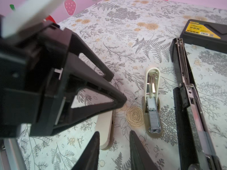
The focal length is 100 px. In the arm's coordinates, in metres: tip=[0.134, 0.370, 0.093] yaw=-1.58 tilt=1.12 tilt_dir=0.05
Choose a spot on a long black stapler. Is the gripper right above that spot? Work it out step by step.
Long black stapler: pixel (187, 95)
Going straight down, the gripper lands at: (119, 146)
Gap right in the image ~ 0.121 m
Gap up in the image ~ 0.065 m
Image right, in the arm's axes = (cos(yaw), sin(yaw)) = (cos(-1.58), sin(-1.58)) = (-0.009, -1.000)
Image up, in the arm's axes = (-sin(yaw), cos(yaw)) = (1.000, -0.009)
Move = gap right * image right + gap up * image up = 0.121 * (-0.009, -1.000) + 0.065 * (1.000, -0.009) = (0.064, -0.122) m
Target = tip + move = (0.134, 0.370) + (0.064, -0.122) = (0.198, 0.248) m
Distance to move = sqrt(0.064**2 + (-0.122)**2) = 0.138 m
Lined up (within 0.02 m)? 0.138 >= 0.02, so no
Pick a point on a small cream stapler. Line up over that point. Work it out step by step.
Small cream stapler: pixel (152, 102)
Going straight down, the gripper lands at: (119, 146)
Gap right in the image ~ 0.064 m
Gap up in the image ~ 0.061 m
Image right, in the arm's axes = (cos(yaw), sin(yaw)) = (cos(-1.58), sin(-1.58)) = (-0.009, -1.000)
Image up, in the arm's axes = (-sin(yaw), cos(yaw)) = (1.000, -0.009)
Move = gap right * image right + gap up * image up = 0.064 * (-0.009, -1.000) + 0.061 * (1.000, -0.009) = (0.060, -0.065) m
Target = tip + move = (0.134, 0.370) + (0.060, -0.065) = (0.194, 0.305) m
Distance to move = sqrt(0.060**2 + (-0.065)**2) = 0.088 m
Lined up to begin with (within 0.02 m)? 0.088 >= 0.02, so no
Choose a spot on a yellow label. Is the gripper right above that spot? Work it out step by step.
Yellow label: pixel (216, 36)
Going straight down, the gripper lands at: (119, 146)
Gap right in the image ~ 0.261 m
Gap up in the image ~ 0.217 m
Image right, in the arm's axes = (cos(yaw), sin(yaw)) = (cos(-1.58), sin(-1.58)) = (-0.009, -1.000)
Image up, in the arm's axes = (-sin(yaw), cos(yaw)) = (1.000, -0.009)
Move = gap right * image right + gap up * image up = 0.261 * (-0.009, -1.000) + 0.217 * (1.000, -0.009) = (0.215, -0.263) m
Target = tip + move = (0.134, 0.370) + (0.215, -0.263) = (0.349, 0.107) m
Distance to move = sqrt(0.215**2 + (-0.263)**2) = 0.340 m
Lined up (within 0.02 m)? 0.340 >= 0.02, so no
